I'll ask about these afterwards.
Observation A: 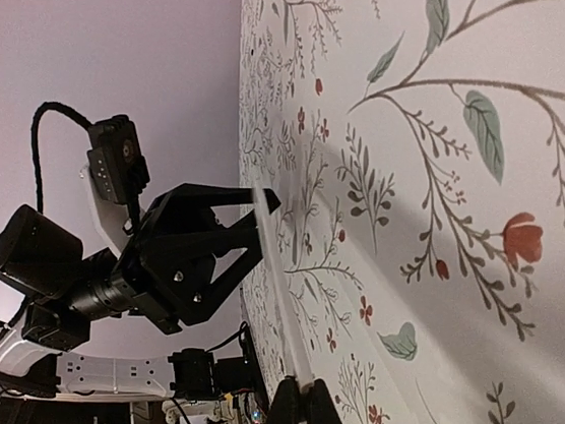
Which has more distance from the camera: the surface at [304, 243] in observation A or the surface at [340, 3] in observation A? The surface at [304, 243] in observation A
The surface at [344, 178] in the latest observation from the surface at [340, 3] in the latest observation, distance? Roughly 0.083 meters
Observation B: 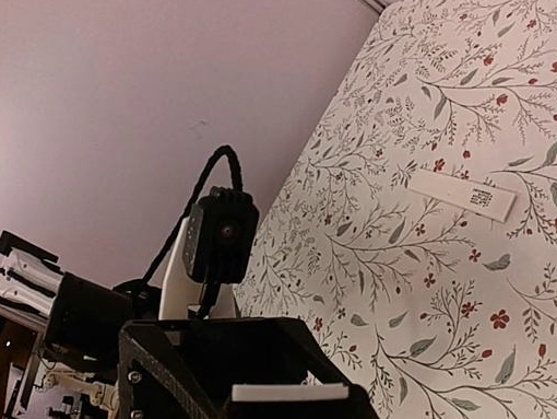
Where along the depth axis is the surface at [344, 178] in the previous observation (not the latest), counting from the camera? Roughly 0.155 meters
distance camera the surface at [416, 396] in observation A Roughly 0.101 meters
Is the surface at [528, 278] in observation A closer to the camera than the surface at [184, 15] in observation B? Yes
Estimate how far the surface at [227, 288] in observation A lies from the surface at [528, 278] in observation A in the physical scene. Roughly 0.191 meters
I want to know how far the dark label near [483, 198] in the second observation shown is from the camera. Roughly 0.317 meters
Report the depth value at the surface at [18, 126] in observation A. Roughly 0.539 meters
